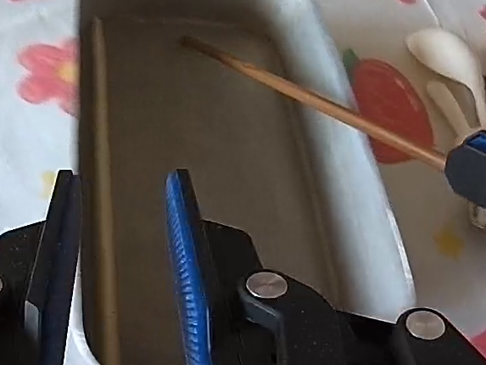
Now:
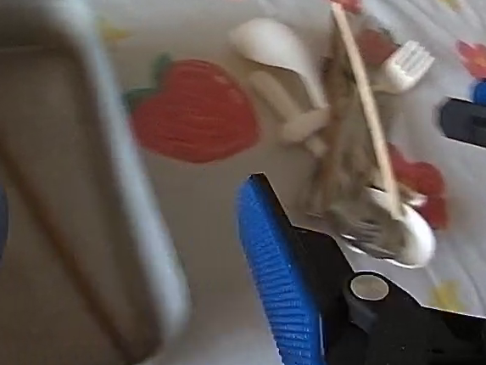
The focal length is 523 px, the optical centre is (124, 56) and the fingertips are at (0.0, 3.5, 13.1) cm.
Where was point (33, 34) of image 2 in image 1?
[236, 11]
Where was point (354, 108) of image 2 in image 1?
out of view
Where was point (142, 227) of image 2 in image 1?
[354, 220]
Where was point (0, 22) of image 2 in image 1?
out of view
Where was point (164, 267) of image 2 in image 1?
[384, 263]
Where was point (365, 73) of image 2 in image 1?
out of view
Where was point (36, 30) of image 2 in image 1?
[241, 8]
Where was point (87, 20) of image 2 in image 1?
[301, 6]
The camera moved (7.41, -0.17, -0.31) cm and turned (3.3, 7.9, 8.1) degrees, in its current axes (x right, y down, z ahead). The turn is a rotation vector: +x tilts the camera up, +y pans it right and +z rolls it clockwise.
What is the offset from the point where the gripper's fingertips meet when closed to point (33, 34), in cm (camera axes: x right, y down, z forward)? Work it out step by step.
In image 1: (236, 11)
Lens distortion: small
Without the rotation = (236, 11) rotated by (-3.3, -7.9, -8.1) degrees = (157, 32)
Parallax in x = 157 - 33 = 124 px
Pixels from centre = 157 - 124 = 33 px
Depth = (focal length × move right - pixels from centre × move ahead) / parallax = (523 × 7.41 - 33 × (-0.31)) / 124 = (3875.43 - (-10.23)) / 124 = 3885.66 / 124 = 31.3 cm
Right of the camera = (x - centre x) × depth / focal length = (33 - 124) × 31.3 / 523 = -5.4 cm
Down from the camera = (y - centre y) × depth / focal length = (34 - 56) × 31.3 / 523 = -1.3 cm
From the fingertips = (right, down, depth) - fingertips = (-5.4, -1.3, 31.3) - (0.0, 3.5, 13.1) = (-5.4, -4.8, 18.2) cm
Would the fingertips close on that exact spot? no
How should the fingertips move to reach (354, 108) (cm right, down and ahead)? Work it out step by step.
In image 1: out of view, so can't triangulate
Depth by eye ≈ 30.6 cm
Right of the camera ≈ 14.5 cm
Down from the camera ≈ 3.2 cm
From the fingertips = (right, down, depth) - fingertips = (14.5, 3.2, 30.6) - (0.0, 3.5, 13.1) = (14.5, -0.3, 17.5) cm
Would the fingertips close on that exact spot? no
